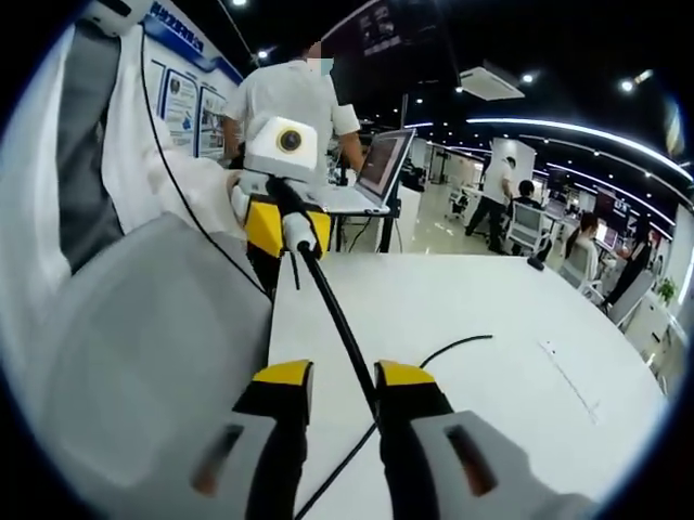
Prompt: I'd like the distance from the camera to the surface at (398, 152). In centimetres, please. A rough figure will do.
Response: 59 centimetres or so.

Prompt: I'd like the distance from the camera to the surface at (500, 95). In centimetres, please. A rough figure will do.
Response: 211 centimetres or so.

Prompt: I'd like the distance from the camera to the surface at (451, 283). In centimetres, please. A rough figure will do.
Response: 59 centimetres or so.

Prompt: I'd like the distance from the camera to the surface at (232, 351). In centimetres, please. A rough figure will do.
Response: 27 centimetres or so.

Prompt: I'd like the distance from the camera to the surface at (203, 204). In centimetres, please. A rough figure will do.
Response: 24 centimetres or so.

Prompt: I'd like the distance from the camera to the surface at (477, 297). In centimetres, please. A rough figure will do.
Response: 53 centimetres or so.

